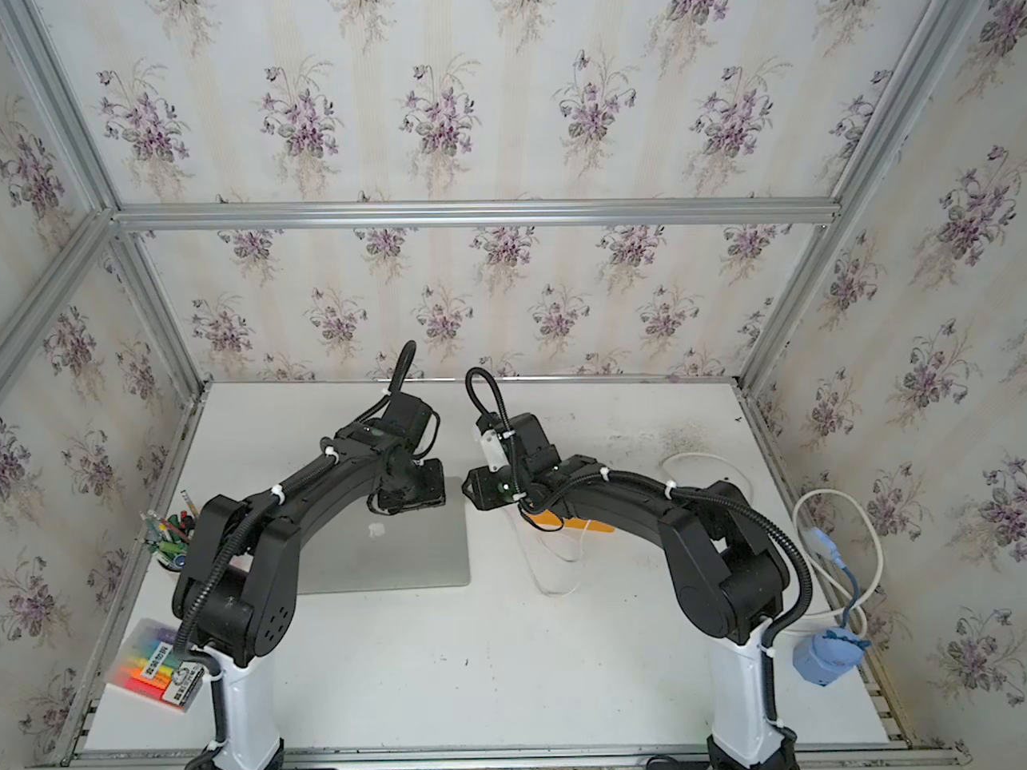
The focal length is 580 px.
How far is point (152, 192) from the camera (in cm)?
93.6
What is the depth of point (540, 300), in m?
1.136
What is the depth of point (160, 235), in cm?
99.9
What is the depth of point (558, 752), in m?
0.796
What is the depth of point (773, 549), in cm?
56.2
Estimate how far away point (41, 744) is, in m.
0.797
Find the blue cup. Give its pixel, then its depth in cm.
(821, 657), 80.3 cm
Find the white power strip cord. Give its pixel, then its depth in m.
(878, 562), 0.908 m
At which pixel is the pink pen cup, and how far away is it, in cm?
(167, 537), 85.4 cm
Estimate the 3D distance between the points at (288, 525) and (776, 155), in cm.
93.9
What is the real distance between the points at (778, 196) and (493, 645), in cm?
86.5
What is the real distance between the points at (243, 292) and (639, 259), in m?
0.736
